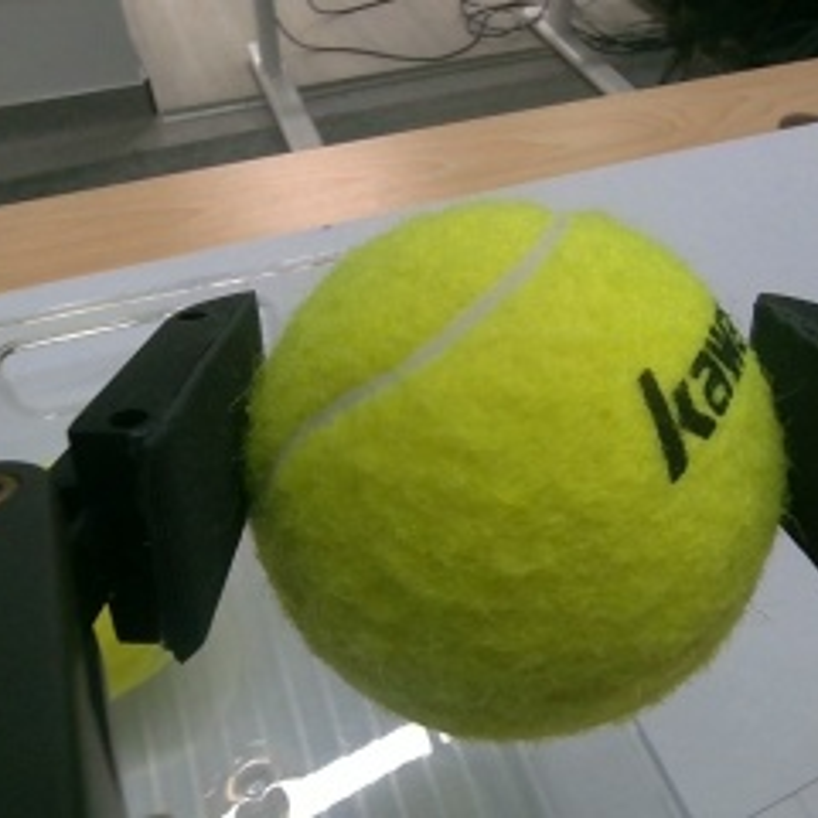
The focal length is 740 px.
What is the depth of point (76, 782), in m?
0.05
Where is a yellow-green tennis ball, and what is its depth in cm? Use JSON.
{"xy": [512, 465], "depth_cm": 7.7}
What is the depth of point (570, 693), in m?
0.08
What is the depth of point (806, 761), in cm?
22.0
